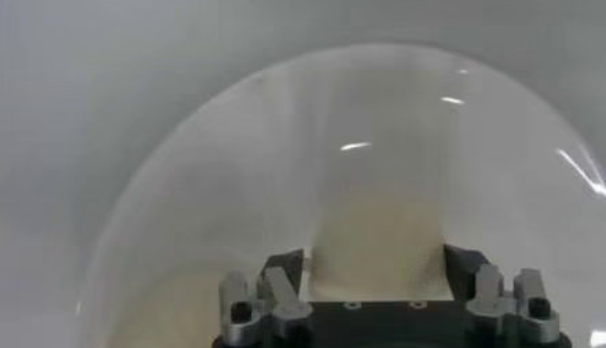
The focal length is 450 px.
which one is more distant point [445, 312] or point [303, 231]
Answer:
point [303, 231]
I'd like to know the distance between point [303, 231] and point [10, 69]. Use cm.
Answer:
16.8
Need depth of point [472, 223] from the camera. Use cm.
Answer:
25.8
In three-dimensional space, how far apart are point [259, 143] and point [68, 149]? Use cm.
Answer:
9.7
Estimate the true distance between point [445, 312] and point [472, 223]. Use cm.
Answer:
11.1
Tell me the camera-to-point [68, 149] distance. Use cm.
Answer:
24.3
